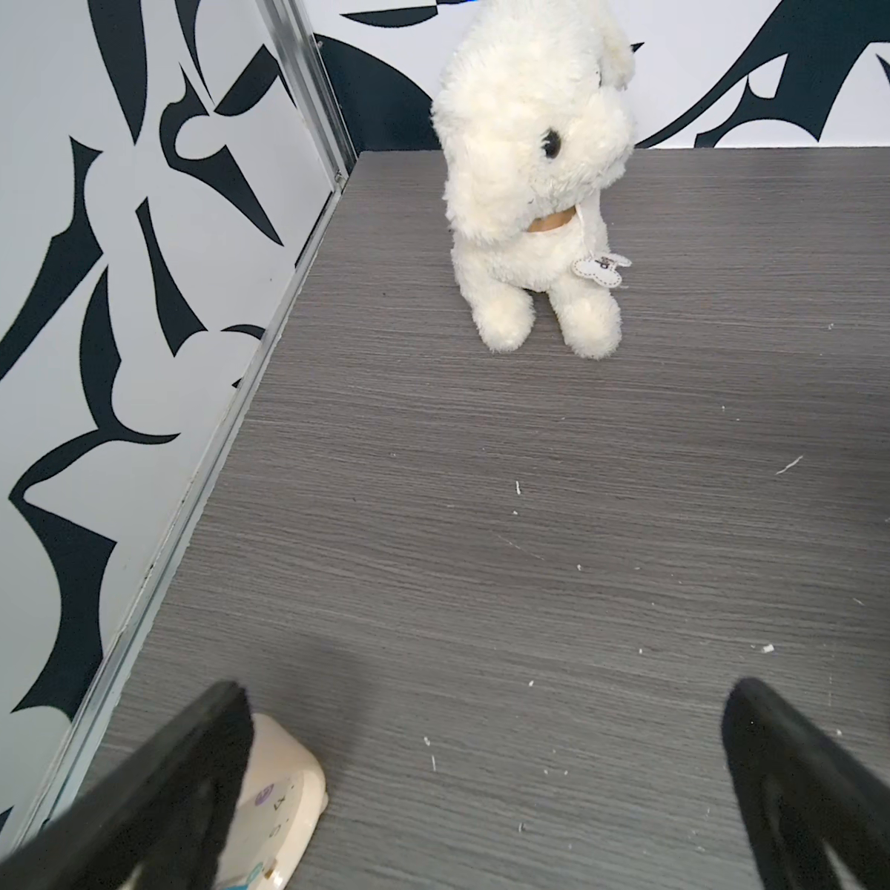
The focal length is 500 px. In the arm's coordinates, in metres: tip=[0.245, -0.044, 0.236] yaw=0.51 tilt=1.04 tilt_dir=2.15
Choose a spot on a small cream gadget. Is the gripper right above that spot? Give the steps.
Small cream gadget: pixel (283, 800)
Spot straight below the gripper: (526, 746)
Offset right in the picture ≈ -0.121 m
Offset up in the picture ≈ -0.022 m
Picture right, in the arm's axes = (cos(yaw), sin(yaw)) = (cos(0.51), sin(0.51)) = (0.873, 0.488)
Picture up, in the arm's axes = (-sin(yaw), cos(yaw)) = (-0.488, 0.873)
Move = offset right × picture right + offset up × picture up = -0.121 × (0.873, 0.488) + (-0.022) × (-0.488, 0.873) = (-0.095, -0.078) m
New position = tip + move = (0.245, -0.044) + (-0.095, -0.078) = (0.150, -0.122) m
Distance to move = √((-0.095)² + (-0.078)²) = 0.123 m
Lined up (within 0.02 m)? 0.123 ≥ 0.02, so no
